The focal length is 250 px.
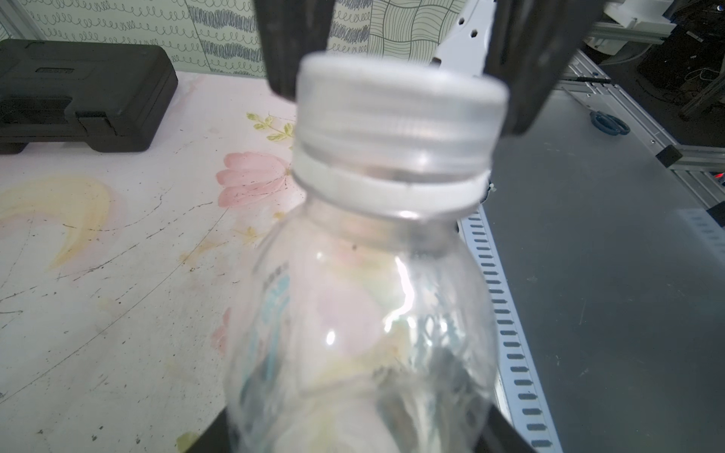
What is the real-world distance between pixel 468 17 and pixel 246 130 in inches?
13.82

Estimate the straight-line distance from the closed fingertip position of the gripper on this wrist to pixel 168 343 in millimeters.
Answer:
251

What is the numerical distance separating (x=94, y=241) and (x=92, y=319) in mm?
95

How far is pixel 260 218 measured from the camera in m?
0.339

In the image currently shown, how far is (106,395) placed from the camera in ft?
0.735

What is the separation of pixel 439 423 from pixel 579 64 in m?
0.956

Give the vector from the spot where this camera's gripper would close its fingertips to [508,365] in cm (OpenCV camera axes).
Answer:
(15.8, 9.2, 17.0)

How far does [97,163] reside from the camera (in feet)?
1.190

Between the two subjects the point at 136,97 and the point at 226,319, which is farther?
the point at 136,97

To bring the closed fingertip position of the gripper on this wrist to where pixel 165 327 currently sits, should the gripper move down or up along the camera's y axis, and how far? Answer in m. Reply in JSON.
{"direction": "down", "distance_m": 0.052}

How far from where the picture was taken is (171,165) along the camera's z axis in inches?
14.70

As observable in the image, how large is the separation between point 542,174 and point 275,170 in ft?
1.445

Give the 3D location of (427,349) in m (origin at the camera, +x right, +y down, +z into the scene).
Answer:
(0.015, 0.026, 0.054)

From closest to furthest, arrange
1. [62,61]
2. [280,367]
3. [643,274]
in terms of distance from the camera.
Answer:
[280,367] < [643,274] < [62,61]

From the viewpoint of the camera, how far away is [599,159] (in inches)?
18.19

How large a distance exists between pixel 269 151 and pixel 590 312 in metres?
0.480

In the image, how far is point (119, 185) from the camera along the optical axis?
34.6cm

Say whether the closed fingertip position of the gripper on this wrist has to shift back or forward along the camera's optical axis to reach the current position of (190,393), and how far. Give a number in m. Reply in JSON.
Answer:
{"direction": "forward", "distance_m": 0.135}

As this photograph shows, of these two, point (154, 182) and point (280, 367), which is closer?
point (280, 367)

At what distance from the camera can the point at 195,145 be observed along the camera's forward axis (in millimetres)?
400

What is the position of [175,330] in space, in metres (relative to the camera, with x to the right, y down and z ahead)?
(-0.185, 0.105, 0.256)

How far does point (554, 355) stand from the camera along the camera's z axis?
0.274m

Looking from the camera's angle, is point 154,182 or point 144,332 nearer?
point 144,332

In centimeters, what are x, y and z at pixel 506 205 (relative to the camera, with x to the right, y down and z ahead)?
(22.7, -2.1, 38.7)

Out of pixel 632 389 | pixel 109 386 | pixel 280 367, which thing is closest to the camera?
pixel 280 367

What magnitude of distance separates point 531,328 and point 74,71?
27.09 inches

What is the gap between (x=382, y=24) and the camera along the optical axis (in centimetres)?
51.0
